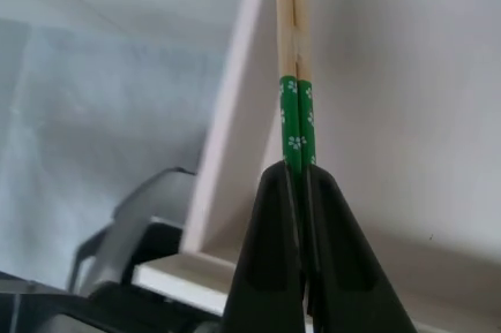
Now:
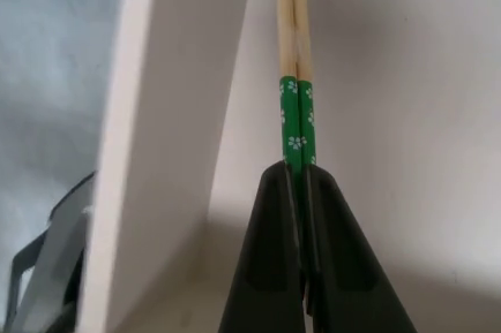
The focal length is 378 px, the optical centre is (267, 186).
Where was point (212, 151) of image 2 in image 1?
[262, 148]
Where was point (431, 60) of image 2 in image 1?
[411, 91]
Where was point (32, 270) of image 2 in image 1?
[92, 259]
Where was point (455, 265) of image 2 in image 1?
[430, 231]
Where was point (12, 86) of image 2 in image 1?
[79, 114]
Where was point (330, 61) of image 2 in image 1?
[344, 91]
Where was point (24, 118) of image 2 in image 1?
[86, 140]
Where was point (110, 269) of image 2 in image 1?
[208, 202]
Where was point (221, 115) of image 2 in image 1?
[269, 124]
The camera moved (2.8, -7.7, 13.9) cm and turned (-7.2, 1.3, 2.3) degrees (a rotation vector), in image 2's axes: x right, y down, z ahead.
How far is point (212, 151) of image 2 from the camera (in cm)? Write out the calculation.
Match in image 1: (262, 148)
Lens distortion: small
Without the rotation = (262, 148) rotated by (7.2, -1.3, -2.3) degrees = (251, 100)
Disparity in y = 100 − 151 = -51 px
Pixels from centre = 100 − 186 = -86 px
Depth = (focal length × move down − pixels from centre × move ahead) / disparity = (378 × (-7.7) − (-86) × 13.9) / (-51) = (-2910.6 − (-1195.4)) / (-51) = -1715.2 / (-51) = 33.6 cm
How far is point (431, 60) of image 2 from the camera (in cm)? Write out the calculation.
Match in image 1: (411, 91)
Lens distortion: small
Without the rotation = (411, 91) rotated by (7.2, -1.3, -2.3) degrees = (402, 34)
Disparity in x = 402 − 431 = -29 px
Pixels from centre = 402 − 267 = 135 px
Depth = (focal length × move right − pixels from centre × move ahead) / disparity = (378 × 2.8 − 135 × 13.9) / (-29) = (1058.4 − 1876.5) / (-29) = -818.1 / (-29) = 28.2 cm
